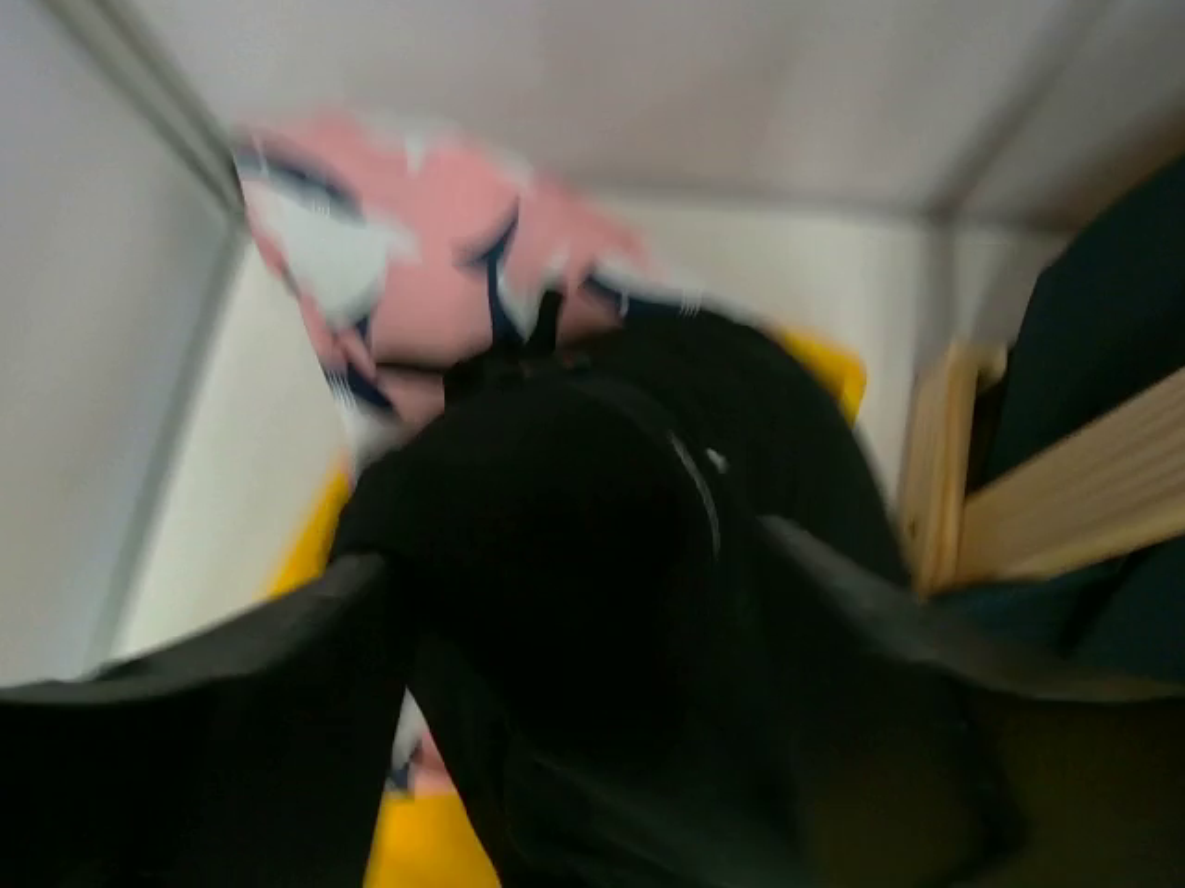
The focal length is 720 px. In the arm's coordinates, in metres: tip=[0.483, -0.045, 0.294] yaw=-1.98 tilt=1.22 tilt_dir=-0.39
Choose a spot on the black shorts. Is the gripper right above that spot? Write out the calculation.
Black shorts: pixel (611, 518)
Spot straight below the gripper: (584, 532)
Offset right in the picture: about 0.006 m
Offset up in the picture: about 0.004 m
Picture right, in the arm's axes = (cos(yaw), sin(yaw)) = (cos(-1.98), sin(-1.98)) = (-0.398, -0.917)
Picture up, in the arm's axes = (-sin(yaw), cos(yaw)) = (0.917, -0.398)
Move = offset right * picture right + offset up * picture up = 0.006 * (-0.398, -0.917) + 0.004 * (0.917, -0.398) = (0.001, -0.007) m
Goal = tip + move = (0.483, -0.045) + (0.001, -0.007) = (0.484, -0.052) m
Length of the move = sqrt(0.001^2 + (-0.007)^2) = 0.007 m
Lined up (within 0.02 m)? 0.007 < 0.02, so yes
